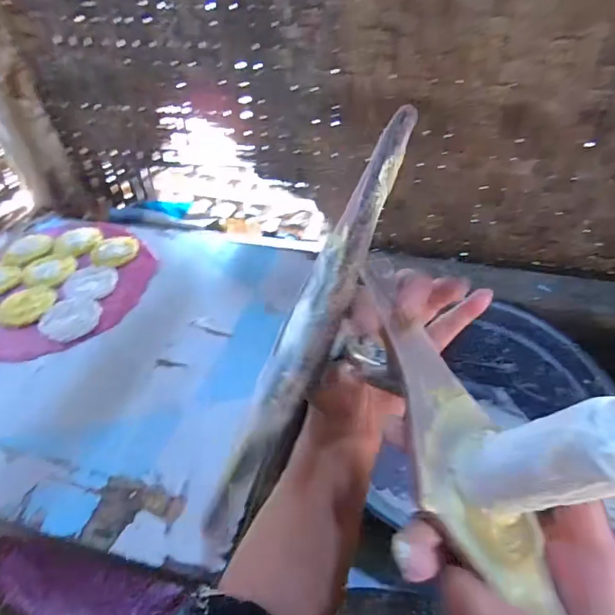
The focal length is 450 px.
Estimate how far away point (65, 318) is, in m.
0.667
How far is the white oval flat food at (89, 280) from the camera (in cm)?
72.9
